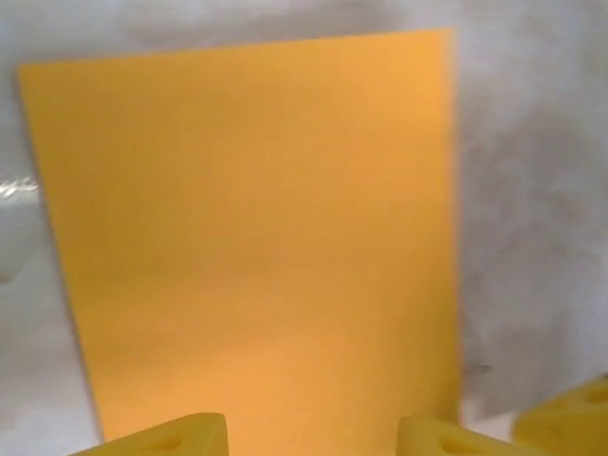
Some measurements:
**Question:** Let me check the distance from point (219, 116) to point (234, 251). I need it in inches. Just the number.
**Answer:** 1.2

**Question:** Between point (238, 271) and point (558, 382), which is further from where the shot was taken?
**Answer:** point (558, 382)

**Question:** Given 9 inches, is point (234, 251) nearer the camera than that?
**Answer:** yes

